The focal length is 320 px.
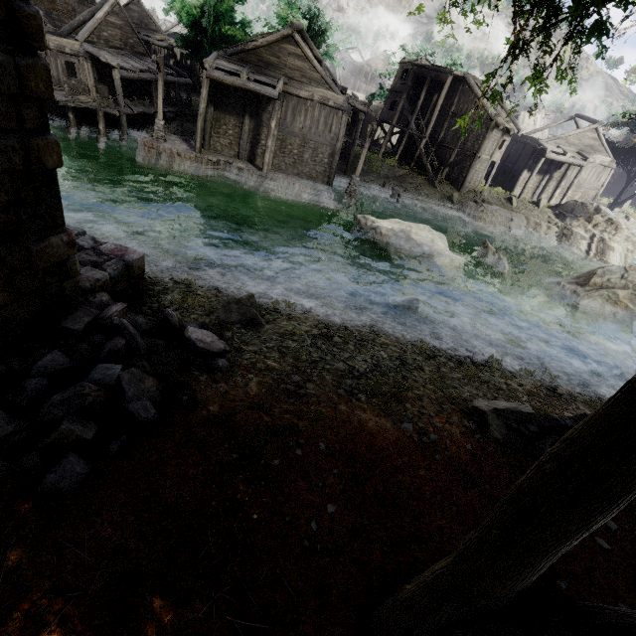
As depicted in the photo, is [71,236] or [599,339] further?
[599,339]

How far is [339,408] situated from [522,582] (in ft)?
12.6

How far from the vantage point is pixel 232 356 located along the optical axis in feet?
21.2

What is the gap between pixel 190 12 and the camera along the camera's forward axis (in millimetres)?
35500

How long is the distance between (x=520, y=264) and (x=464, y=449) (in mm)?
23203

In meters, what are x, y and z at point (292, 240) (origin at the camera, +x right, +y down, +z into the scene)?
(-1.35, -4.11, 16.98)

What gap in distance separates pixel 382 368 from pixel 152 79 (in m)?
31.2

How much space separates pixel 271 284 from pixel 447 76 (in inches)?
1244

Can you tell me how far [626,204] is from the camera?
4269 centimetres

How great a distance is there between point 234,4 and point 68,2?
1700cm

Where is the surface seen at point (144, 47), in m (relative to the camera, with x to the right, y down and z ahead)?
(-14.92, -23.30, 27.36)

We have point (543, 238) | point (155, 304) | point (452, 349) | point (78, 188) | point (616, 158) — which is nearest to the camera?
point (155, 304)

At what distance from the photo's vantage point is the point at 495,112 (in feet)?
95.9

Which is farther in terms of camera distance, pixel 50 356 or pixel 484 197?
pixel 484 197

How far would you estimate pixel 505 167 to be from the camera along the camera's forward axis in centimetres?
3884

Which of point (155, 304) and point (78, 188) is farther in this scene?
point (78, 188)

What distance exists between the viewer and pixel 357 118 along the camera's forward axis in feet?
97.1

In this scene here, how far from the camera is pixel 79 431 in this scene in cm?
365

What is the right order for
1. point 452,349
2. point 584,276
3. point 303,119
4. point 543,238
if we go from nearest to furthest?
point 452,349, point 584,276, point 303,119, point 543,238

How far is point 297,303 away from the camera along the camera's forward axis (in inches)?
405

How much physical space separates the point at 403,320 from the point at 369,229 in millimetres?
8536

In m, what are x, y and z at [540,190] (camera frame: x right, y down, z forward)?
(25.32, -14.56, 36.25)

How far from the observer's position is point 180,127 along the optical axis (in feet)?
96.8
